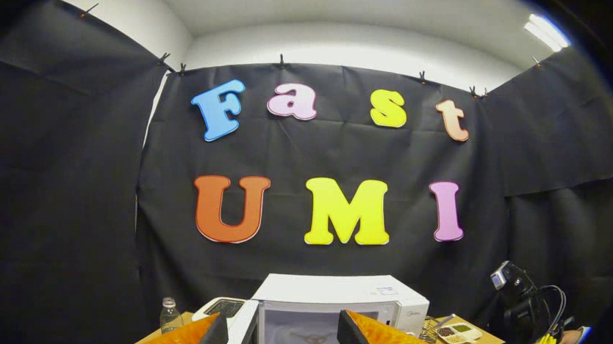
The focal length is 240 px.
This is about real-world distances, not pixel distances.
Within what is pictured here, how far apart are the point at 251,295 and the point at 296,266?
224mm

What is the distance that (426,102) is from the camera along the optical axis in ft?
3.681

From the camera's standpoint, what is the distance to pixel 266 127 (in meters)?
1.003

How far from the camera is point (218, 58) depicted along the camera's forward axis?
1.318 meters

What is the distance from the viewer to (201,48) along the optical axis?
137.2cm

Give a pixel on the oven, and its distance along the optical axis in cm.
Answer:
[304,331], 54.6 cm

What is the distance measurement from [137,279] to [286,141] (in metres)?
0.939

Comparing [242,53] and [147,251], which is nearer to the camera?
[147,251]

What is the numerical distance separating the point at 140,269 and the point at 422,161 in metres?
1.380

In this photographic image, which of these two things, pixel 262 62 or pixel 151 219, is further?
pixel 262 62

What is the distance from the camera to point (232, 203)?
2.918ft

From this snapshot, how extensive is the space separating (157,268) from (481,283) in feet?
5.150

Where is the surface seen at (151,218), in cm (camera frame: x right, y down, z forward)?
(-64.8, 19.3, 80.5)

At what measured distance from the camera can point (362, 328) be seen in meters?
0.103

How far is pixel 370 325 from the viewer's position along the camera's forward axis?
10.7 centimetres

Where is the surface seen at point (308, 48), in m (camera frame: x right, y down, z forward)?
(0.027, -0.849, 1.218)

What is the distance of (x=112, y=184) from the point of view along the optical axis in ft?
2.264

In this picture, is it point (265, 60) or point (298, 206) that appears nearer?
point (298, 206)
